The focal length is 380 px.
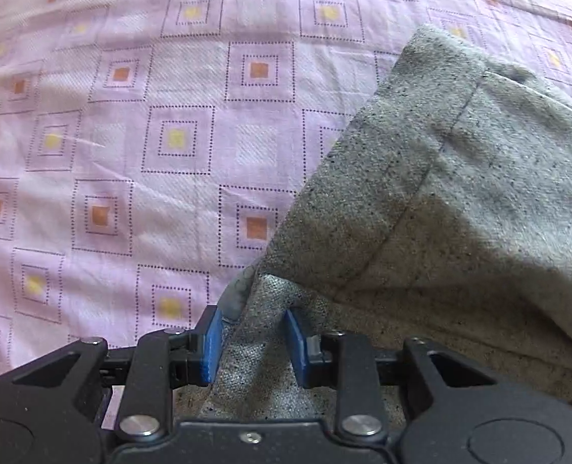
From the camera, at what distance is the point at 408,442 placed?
56 millimetres

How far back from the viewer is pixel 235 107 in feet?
0.613

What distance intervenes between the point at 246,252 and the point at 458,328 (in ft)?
0.333

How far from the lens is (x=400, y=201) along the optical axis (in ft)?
0.439

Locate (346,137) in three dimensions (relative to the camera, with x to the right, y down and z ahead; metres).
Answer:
(0.025, -0.038, 0.147)

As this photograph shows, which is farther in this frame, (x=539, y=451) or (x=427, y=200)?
(x=427, y=200)

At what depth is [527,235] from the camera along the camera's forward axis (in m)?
0.123

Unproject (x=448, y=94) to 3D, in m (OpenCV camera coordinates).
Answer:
(0.068, -0.056, 0.138)

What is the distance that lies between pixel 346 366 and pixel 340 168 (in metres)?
0.082

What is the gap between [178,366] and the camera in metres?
0.094

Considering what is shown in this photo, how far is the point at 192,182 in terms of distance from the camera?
18.0cm

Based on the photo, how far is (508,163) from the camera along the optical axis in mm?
128

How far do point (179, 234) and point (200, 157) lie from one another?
0.040 meters

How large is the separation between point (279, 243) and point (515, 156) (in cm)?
10.2

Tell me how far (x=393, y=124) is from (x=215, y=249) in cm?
9.7

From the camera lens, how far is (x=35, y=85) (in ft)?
0.636

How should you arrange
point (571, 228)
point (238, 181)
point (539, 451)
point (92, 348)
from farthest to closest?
1. point (238, 181)
2. point (571, 228)
3. point (92, 348)
4. point (539, 451)

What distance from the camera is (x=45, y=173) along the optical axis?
18.3 cm

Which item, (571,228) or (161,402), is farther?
(571,228)

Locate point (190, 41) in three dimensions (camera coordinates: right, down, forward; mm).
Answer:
(-54, -111, 194)

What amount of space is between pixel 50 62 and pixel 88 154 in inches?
3.36

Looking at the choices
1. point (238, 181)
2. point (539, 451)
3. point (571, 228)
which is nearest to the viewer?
point (539, 451)

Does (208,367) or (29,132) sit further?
(29,132)
